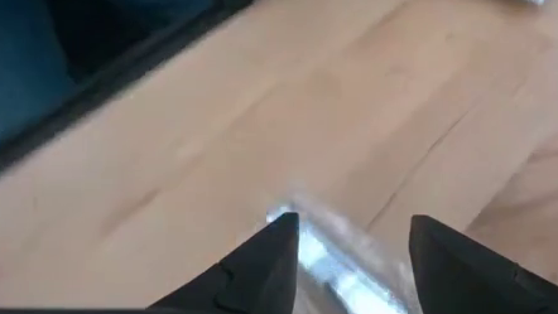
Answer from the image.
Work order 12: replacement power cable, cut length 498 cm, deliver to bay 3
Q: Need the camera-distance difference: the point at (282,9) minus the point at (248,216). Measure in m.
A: approximately 0.054m
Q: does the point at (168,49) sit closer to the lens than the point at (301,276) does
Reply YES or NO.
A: NO
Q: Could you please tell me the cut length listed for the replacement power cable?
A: The listed cut length is 498 cm.
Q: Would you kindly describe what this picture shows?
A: Two dark gripper fingers are over a light wooden surface with a shiny silvery item between them, and something dark blue with a black edge is in the top left corner.
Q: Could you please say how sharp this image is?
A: It is quite blurry.
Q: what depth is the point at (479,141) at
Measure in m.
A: approximately 0.153m
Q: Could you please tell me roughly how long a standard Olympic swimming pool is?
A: 50 metres.
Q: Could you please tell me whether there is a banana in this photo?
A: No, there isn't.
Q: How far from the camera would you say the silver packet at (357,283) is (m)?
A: approximately 0.134m
